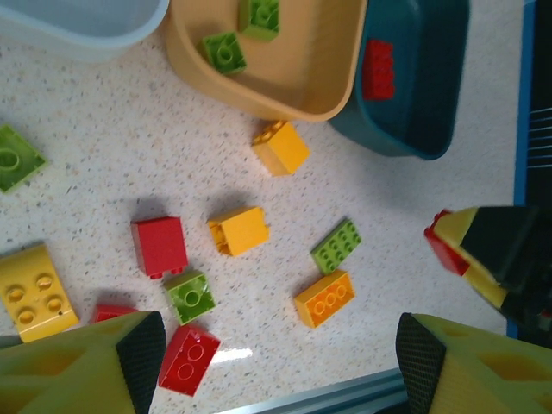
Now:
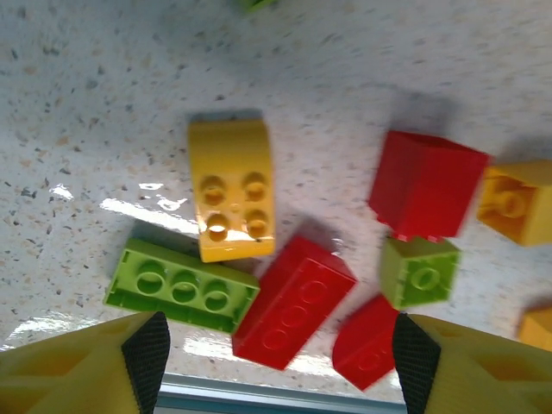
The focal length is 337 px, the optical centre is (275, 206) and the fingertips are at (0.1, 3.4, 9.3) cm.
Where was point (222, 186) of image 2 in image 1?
[20, 288]
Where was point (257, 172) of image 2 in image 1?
[43, 272]
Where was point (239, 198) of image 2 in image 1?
[35, 292]
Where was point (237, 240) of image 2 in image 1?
[44, 319]
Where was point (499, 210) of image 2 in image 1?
[222, 242]
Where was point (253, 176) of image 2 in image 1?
[41, 275]
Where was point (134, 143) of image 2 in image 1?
out of view
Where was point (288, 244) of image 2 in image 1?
[93, 313]
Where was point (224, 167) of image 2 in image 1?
[19, 276]
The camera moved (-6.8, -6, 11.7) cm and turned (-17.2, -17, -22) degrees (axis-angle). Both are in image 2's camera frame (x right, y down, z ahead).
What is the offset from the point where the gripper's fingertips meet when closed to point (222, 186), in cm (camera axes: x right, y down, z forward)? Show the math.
Match in image 1: (20, 288)
Lens distortion: small
Corrected for the turn = (20, 288) rotated by (17.2, 17, 22) degrees = (156, 113)
Parallax in y = 113 - 186 = -73 px
Pixels from centre = 113 - 206 = -93 px
Depth = (focal length · move down - pixels from centre · move ahead) / parallax = (337 · (-6) - (-93) · 11.7) / (-73) = (-2022 - (-1088.1)) / (-73) = -933.9 / (-73) = 12.8 cm
Right of the camera = (x - centre x) · depth / focal length = (222 - 275) · 12.8 / 337 = -2.0 cm
Down from the camera = (y - centre y) · depth / focal length = (186 - 206) · 12.8 / 337 = -0.8 cm
Offset = (right, down, depth) - fingertips = (-2.0, -0.8, 12.8) - (0.1, 3.4, 9.3) = (-2.1, -4.2, 3.5) cm
If I closed now, would that point be between the fingertips? no
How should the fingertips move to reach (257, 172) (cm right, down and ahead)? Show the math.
Match in image 1: (43, 272)
Lens distortion: small
Corrected for the turn = (43, 272) rotated by (17.2, 17, 22) degrees = (175, 106)
Parallax in x = 175 - 257 = -82 px
Pixels from centre = 175 - 275 = -100 px
Depth = (focal length · move right - pixels from centre · move ahead) / parallax = (337 · (-6.8) - (-100) · 11.7) / (-82) = (-2291.6 - (-1170)) / (-82) = -1121.6 / (-82) = 13.7 cm
Right of the camera = (x - centre x) · depth / focal length = (257 - 275) · 13.7 / 337 = -0.7 cm
Down from the camera = (y - centre y) · depth / focal length = (172 - 206) · 13.7 / 337 = -1.4 cm
Offset = (right, down, depth) - fingertips = (-0.7, -1.4, 13.7) - (0.1, 3.4, 9.3) = (-0.8, -4.8, 4.4) cm
If I closed now, would that point be between the fingertips? no
